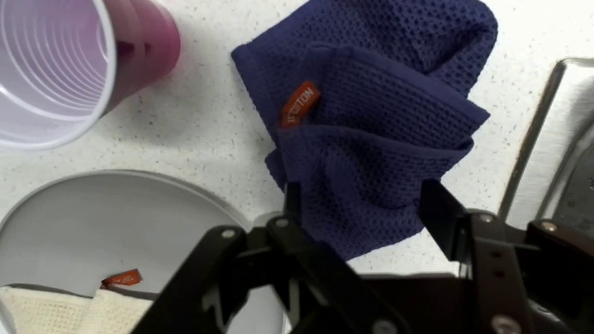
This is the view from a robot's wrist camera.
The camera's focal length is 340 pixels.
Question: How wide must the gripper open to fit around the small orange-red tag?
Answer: 0.015 meters

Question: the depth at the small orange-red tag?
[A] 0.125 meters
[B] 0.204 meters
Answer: [B] 0.204 meters

